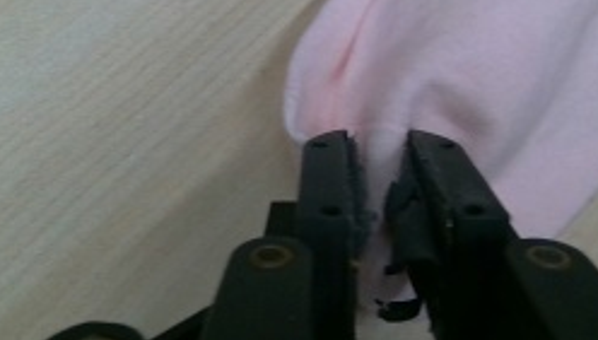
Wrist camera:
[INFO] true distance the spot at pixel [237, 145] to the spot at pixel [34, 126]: 4 centimetres
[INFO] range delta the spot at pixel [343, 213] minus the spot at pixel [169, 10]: -4 centimetres
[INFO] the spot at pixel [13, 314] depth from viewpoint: 11 centimetres
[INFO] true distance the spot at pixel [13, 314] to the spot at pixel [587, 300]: 10 centimetres
